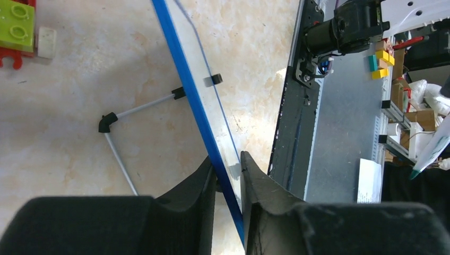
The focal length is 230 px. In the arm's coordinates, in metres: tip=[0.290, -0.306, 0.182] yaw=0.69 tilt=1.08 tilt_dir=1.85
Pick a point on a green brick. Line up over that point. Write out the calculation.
Green brick: pixel (16, 11)
Where the gripper would land: (147, 151)
Error right in the picture ≈ -0.121 m
Error up in the picture ≈ 0.108 m
Picture right, in the arm's axes = (cos(yaw), sin(yaw)) = (cos(0.69), sin(0.69)) = (0.771, 0.637)
Picture up, in the arm's axes = (-sin(yaw), cos(yaw)) = (-0.637, 0.771)
Move = error right × picture right + error up × picture up = -0.121 × (0.771, 0.637) + 0.108 × (-0.637, 0.771) = (-0.162, 0.006) m
New position = tip + move = (0.290, -0.306) + (-0.162, 0.006) = (0.128, -0.300) m
Distance to move = √((-0.162)² + 0.006²) = 0.162 m
Lined up to begin with (within 0.02 m)? 0.162 ≥ 0.02, so no
